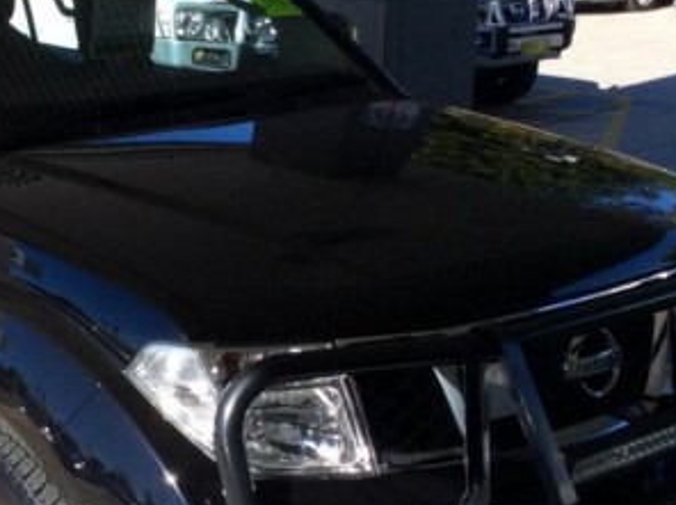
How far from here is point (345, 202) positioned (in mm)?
3474

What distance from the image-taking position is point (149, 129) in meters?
3.96

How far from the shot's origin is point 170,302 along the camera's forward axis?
2950 millimetres

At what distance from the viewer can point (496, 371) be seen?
3123mm

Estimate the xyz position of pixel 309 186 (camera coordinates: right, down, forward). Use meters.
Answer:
(-0.06, -0.14, 3.57)

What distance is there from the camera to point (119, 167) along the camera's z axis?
11.9 feet

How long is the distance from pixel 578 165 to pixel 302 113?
0.73 meters

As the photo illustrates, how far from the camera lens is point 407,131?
414 cm

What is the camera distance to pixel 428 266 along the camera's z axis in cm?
316

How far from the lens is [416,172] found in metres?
3.74

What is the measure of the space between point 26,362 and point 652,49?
51.9 feet

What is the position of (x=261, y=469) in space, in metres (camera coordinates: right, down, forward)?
(-0.14, 0.39, 2.94)

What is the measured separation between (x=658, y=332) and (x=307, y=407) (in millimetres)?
860

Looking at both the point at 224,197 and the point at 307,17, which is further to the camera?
the point at 307,17

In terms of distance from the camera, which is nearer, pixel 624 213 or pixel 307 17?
pixel 624 213

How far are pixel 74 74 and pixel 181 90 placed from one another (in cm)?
29

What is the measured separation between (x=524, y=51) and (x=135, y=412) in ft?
35.9

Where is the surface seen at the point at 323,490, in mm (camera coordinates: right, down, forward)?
(-27, 429, 2952)

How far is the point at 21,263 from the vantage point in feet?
10.4

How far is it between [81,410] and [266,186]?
0.79 meters
